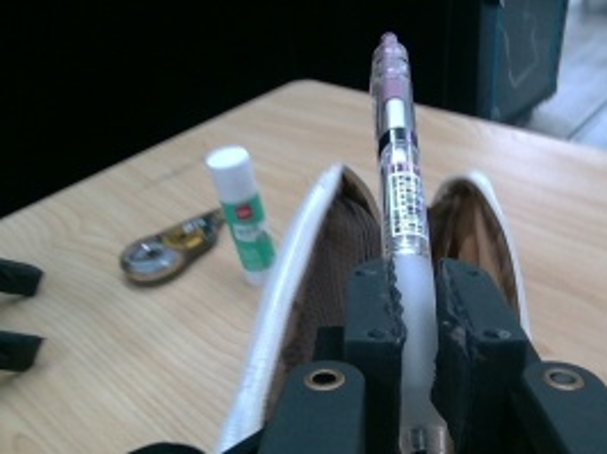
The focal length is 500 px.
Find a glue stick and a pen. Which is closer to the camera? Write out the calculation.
Glue stick: pixel (227, 160), depth: about 29.8 cm
Pen: pixel (418, 322), depth: about 9.5 cm
Compare the depths: 9.5 < 29.8
Answer: pen
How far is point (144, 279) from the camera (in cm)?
35.9
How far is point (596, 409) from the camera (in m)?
0.063
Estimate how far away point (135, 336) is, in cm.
32.9
